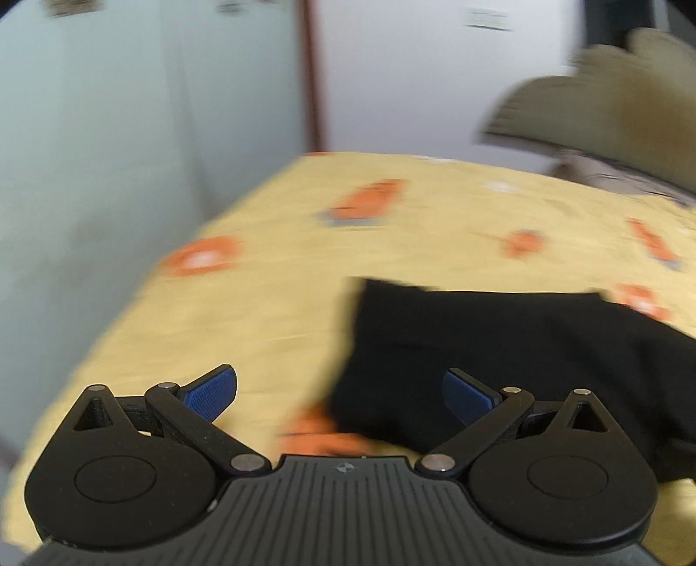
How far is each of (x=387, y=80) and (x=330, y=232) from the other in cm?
116.3

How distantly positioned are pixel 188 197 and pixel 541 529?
859 mm

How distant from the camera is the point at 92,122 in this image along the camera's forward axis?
1.343 ft

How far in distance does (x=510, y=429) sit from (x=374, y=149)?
1.535m

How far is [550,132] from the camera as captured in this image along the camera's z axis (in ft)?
3.498

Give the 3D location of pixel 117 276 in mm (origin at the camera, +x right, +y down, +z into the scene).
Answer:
(-458, -34, 542)

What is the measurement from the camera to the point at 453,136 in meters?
1.269

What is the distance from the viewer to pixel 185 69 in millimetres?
605

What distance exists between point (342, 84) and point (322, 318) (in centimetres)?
136.9

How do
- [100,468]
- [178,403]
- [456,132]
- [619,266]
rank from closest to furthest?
[100,468], [178,403], [619,266], [456,132]

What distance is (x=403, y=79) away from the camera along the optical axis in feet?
3.878

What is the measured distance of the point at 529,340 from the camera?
0.837ft

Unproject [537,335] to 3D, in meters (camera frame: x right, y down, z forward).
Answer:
(0.177, 0.038, 0.259)

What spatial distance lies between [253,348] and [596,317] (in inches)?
13.79

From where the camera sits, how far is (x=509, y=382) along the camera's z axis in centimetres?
22.2

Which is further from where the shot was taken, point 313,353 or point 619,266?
point 619,266

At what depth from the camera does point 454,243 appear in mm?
412

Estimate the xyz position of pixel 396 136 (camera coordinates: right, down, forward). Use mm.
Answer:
(240, -720, 1356)

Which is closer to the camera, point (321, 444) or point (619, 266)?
point (321, 444)

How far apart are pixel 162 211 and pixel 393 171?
52.5 cm

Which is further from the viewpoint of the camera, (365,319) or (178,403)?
(365,319)

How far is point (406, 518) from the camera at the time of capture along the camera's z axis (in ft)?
0.145

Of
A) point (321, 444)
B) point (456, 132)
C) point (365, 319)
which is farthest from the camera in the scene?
point (456, 132)
